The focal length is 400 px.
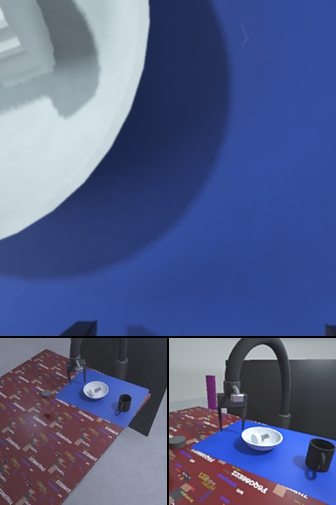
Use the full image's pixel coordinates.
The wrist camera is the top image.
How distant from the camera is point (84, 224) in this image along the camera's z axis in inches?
6.65

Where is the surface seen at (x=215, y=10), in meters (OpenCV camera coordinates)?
(0.019, -0.064, 0.160)

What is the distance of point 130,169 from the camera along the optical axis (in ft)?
0.545

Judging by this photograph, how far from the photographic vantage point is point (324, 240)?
0.164m

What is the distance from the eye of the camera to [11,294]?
17.3cm

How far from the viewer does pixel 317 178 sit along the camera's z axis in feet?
0.533

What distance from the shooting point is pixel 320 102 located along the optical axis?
6.31 inches

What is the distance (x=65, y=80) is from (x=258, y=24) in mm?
81

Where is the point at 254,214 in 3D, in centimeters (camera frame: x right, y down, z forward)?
(3.6, 1.9, 16.5)

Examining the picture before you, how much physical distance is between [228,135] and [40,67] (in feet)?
0.249

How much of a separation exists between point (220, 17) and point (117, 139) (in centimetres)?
6.5

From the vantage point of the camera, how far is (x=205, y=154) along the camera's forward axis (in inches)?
6.46

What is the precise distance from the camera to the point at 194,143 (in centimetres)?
16.4

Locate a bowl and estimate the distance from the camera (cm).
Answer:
(3, 139), 16.3 cm
